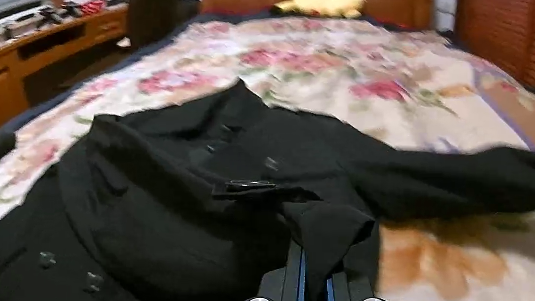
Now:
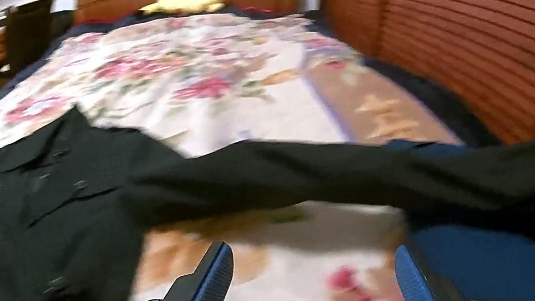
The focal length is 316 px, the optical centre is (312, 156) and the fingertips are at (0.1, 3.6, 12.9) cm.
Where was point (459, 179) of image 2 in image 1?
out of view
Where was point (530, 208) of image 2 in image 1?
out of view
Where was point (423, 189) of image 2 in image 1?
out of view
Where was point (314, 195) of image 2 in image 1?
out of view
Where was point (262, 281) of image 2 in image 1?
[509, 285]
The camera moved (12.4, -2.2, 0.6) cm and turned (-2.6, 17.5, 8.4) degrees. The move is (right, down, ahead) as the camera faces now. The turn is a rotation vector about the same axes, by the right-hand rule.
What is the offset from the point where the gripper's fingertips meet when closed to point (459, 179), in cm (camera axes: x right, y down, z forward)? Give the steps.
Match in image 1: out of view, so can't triangulate
Estimated depth ~ 20.7 cm
Right of the camera ~ 10.5 cm
Down from the camera ~ 1.6 cm
Offset = (right, down, depth) - fingertips = (10.5, 1.6, 20.7) - (0.1, 3.6, 12.9) = (10.4, -2.0, 7.8) cm
Between the fingers? no
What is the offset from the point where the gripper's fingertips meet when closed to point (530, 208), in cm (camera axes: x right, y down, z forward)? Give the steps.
Match in image 1: out of view, so can't triangulate
Estimated depth ~ 19.7 cm
Right of the camera ~ 16.8 cm
Down from the camera ~ 4.0 cm
Offset = (right, down, depth) - fingertips = (16.8, 4.0, 19.7) - (0.1, 3.6, 12.9) = (16.7, 0.4, 6.8) cm
Between the fingers? no
